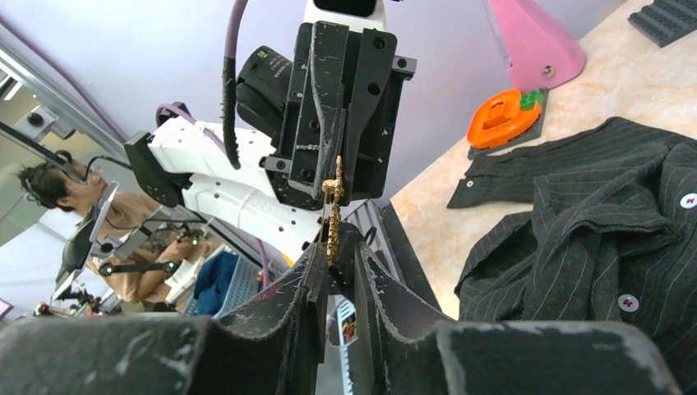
- What depth would a depth sensor at the camera report for pixel (261,110)? Use centimeters.
- I'd say 30.2 centimeters.
- What is the depth value of pixel (317,81)? Use centimeters.
- Roughly 19.7 centimeters from the viewpoint.
- Please estimate how far pixel (317,81) lies from pixel (623,39). Use centimeters.
- approx 63.5 centimeters
- Is pixel (343,30) more in the foreground than pixel (413,94)?
- Yes.
- Tell me whether pixel (391,188) is closer to the camera than pixel (623,39).
- No.
- How far is pixel (597,84) from me, looking through this camera? Use centimeters.
- Looks like 54.4 centimeters.
